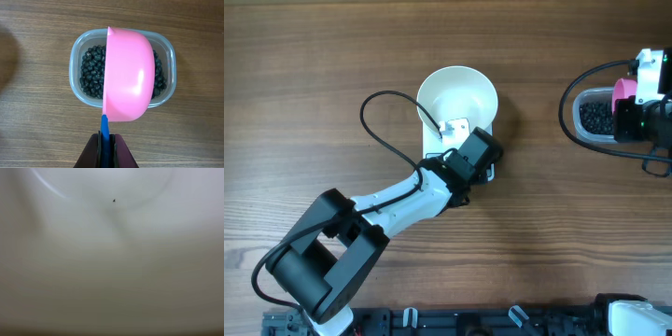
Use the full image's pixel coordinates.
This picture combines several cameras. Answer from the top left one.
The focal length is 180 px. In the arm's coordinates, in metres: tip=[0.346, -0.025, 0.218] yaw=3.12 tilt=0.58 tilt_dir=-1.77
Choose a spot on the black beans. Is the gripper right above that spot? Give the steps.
Black beans: pixel (91, 74)
Spot straight below the gripper: (92, 114)
Gap right in the picture ≈ -0.004 m
Gap up in the picture ≈ 0.067 m
Picture right, in the arm's axes = (cos(yaw), sin(yaw)) = (cos(3.12), sin(3.12)) = (-1.000, 0.022)
Picture up, in the arm's axes = (-sin(yaw), cos(yaw)) = (-0.022, -1.000)
Move = gap right * picture right + gap up * picture up = -0.004 * (-1.000, 0.022) + 0.067 * (-0.022, -1.000) = (0.003, -0.067) m
Target = tip + move = (0.346, -0.025) + (0.003, -0.067) = (0.349, -0.092) m
Distance to move = sqrt(0.003^2 + (-0.067)^2) = 0.067 m
Lined up (within 0.02 m)? 0.067 >= 0.02, so no
